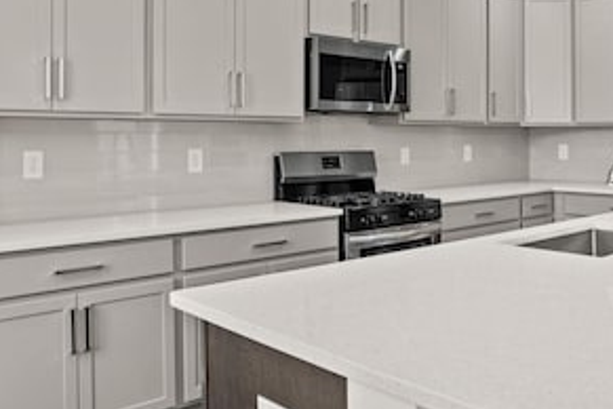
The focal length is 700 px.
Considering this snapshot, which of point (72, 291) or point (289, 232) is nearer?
point (72, 291)

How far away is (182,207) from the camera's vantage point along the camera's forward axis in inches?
142

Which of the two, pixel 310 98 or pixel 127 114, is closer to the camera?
pixel 127 114

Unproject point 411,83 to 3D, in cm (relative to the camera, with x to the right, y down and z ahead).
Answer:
(66, -76, 426)

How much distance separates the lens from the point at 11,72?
9.29ft

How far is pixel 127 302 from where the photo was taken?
286 centimetres

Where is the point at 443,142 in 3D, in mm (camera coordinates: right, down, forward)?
(976, -443, 4842)

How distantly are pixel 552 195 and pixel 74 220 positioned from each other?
3.11 m

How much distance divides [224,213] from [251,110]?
54 centimetres

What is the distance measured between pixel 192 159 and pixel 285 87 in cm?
59

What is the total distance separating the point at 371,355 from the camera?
3.84 ft

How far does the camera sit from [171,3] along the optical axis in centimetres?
322

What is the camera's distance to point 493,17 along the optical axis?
4.74 metres

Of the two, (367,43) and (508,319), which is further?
(367,43)

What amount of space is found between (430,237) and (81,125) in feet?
6.11

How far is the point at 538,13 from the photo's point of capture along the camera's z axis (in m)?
4.89

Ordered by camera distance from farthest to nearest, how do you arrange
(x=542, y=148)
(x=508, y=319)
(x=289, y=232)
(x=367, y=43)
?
(x=542, y=148), (x=367, y=43), (x=289, y=232), (x=508, y=319)

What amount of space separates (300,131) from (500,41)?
178cm

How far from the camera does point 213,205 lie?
12.2 ft

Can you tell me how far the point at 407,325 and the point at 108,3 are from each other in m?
2.27

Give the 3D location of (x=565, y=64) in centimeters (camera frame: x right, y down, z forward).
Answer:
(189, -102, 483)

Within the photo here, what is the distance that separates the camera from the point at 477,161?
510 centimetres

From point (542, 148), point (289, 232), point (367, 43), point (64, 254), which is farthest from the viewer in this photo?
point (542, 148)
